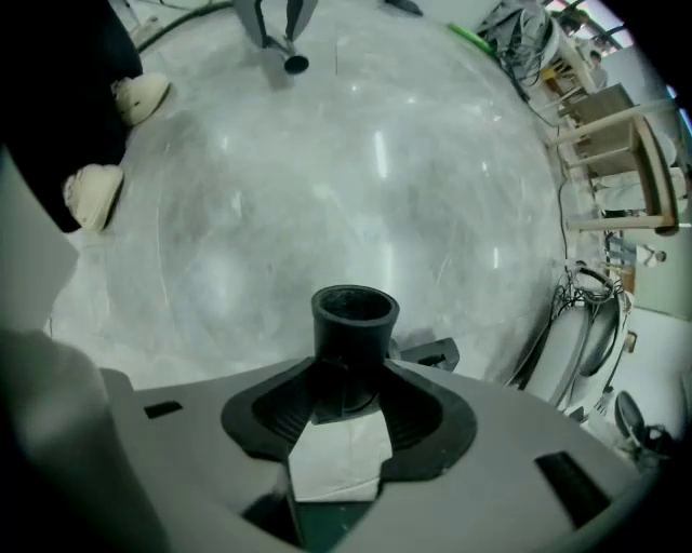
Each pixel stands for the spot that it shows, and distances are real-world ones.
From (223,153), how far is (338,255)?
19.6 centimetres

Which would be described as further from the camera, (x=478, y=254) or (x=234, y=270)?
(x=478, y=254)

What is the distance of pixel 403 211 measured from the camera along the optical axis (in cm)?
18.4

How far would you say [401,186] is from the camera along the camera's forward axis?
0.18 metres

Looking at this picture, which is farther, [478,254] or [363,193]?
[478,254]

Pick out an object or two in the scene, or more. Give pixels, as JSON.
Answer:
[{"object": "black floor nozzle", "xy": [355, 319]}]

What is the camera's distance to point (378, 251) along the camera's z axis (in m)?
0.18

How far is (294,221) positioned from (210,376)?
0.24m

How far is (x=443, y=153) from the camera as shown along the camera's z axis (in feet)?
0.61

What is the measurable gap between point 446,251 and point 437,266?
25 mm

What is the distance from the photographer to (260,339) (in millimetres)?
174

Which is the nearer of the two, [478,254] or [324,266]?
[324,266]

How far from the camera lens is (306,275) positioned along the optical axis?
0.575 ft

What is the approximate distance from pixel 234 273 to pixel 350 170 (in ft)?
0.59

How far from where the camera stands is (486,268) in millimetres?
215

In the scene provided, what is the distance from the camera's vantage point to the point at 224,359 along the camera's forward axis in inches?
6.65

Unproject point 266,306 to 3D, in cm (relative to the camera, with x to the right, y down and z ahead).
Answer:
(-9.1, 3.3, 17.2)

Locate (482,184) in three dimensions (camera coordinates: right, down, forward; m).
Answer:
(0.221, -0.152, 0.200)
